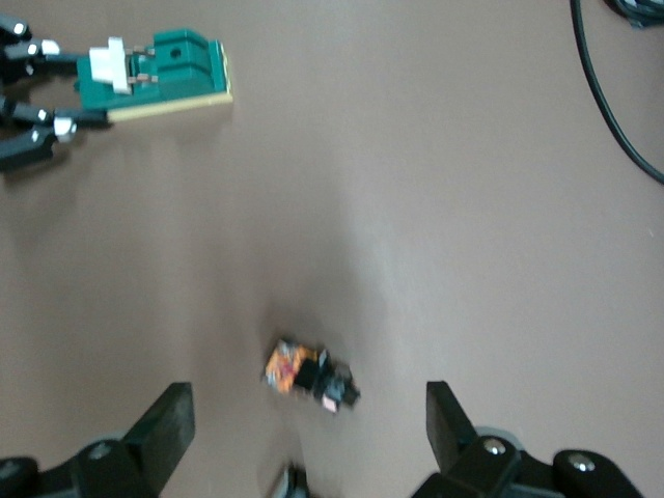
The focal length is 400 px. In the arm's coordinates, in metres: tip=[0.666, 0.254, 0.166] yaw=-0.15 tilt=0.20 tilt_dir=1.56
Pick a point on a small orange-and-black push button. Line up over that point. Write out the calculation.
Small orange-and-black push button: pixel (309, 377)
Going straight down, the gripper lands at: (326, 337)
Gap right in the picture ≈ -0.011 m
Gap up in the picture ≈ -0.026 m
Picture right, in the arm's axes = (cos(yaw), sin(yaw)) = (cos(-0.15), sin(-0.15)) = (0.989, -0.149)
Picture up, in the arm's axes = (-sin(yaw), cos(yaw)) = (0.149, 0.989)
Move = gap right · picture right + gap up · picture up = -0.011 · (0.989, -0.149) + (-0.026) · (0.149, 0.989) = (-0.015, -0.024) m
New position = tip + move = (0.666, 0.254) + (-0.015, -0.024) = (0.651, 0.230) m
Distance to move = √((-0.015)² + (-0.024)²) = 0.028 m
Lined up before the move (within 0.02 m)? 0.028 ≥ 0.02, so no
